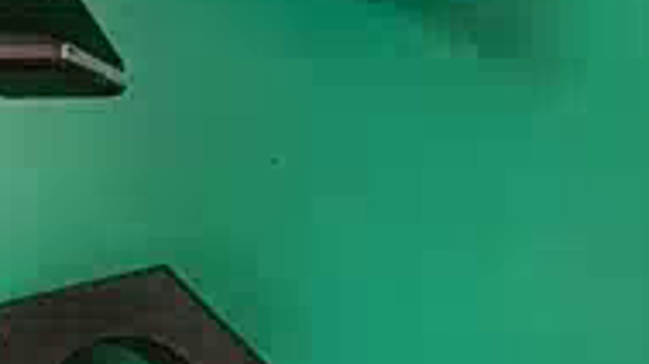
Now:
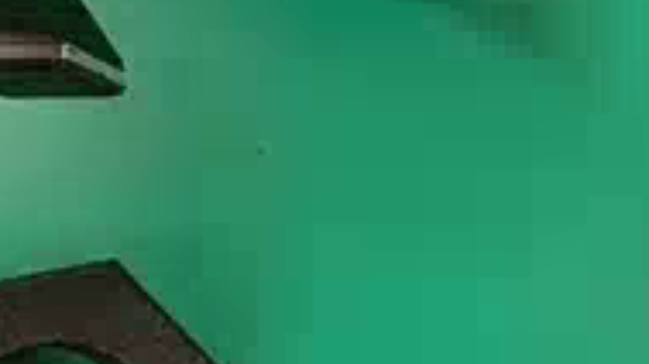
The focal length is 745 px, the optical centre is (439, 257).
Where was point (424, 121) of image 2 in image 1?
[415, 129]
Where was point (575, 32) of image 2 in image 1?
[546, 41]
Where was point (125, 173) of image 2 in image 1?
[156, 186]
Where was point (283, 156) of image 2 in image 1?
[292, 165]
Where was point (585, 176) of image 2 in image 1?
[560, 173]
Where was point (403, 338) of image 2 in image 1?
[404, 325]
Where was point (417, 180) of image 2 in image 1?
[411, 182]
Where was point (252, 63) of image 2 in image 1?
[262, 83]
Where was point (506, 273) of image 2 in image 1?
[493, 263]
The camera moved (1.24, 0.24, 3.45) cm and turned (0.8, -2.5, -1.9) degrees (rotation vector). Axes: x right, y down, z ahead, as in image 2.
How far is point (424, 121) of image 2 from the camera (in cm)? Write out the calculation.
Same point in image 1: (415, 129)
Lens distortion: small
Corrected for the turn = (415, 129) rotated by (-0.8, 2.5, 1.9) degrees = (452, 140)
Parallax in x = 452 - 424 = 28 px
Pixels from centre = 452 - 439 = 13 px
Depth = (focal length * move right - pixels from centre * move ahead) / parallax = (745 * 1.24 - 13 * 3.45) / 28 = (923.8 - 44.85) / 28 = 878.95 / 28 = 31.4 cm
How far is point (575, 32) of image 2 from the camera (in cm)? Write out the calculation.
Same point in image 1: (546, 41)
Lens distortion: small
Corrected for the turn = (546, 41) rotated by (-0.8, 2.5, 1.9) degrees = (586, 55)
Parallax in y = 55 - 32 = 23 px
Pixels from centre = 55 - 257 = -202 px
Depth = (focal length * move down - pixels from centre * move ahead) / parallax = (745 * 0.24 - (-202) * 3.45) / 23 = (178.8 - (-696.9)) / 23 = 875.7 / 23 = 38.1 cm
